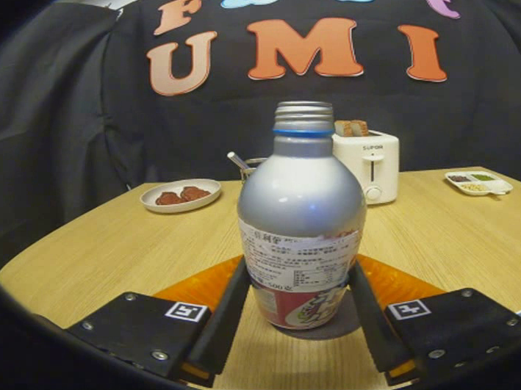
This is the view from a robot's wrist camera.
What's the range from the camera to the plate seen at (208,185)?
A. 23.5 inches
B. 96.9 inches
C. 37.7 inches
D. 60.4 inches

A. 23.5 inches

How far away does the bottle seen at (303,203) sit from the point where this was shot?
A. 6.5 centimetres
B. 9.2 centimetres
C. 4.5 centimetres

B. 9.2 centimetres

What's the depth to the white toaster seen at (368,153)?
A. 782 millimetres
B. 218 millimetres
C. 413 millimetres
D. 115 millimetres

C. 413 millimetres

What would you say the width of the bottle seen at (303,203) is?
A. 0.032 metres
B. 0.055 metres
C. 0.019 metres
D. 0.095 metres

B. 0.055 metres

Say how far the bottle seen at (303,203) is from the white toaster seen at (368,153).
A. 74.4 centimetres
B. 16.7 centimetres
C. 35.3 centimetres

C. 35.3 centimetres

